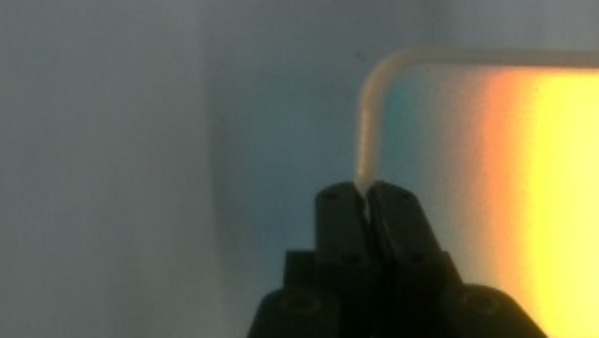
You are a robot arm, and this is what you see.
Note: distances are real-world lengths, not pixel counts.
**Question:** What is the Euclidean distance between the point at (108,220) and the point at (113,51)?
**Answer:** It's about 0.046 m.

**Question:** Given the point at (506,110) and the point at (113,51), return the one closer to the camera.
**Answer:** Should be the point at (113,51).

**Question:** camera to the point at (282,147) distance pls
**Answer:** Approximately 0.156 m.

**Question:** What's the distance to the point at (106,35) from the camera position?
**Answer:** The depth is 0.135 m.

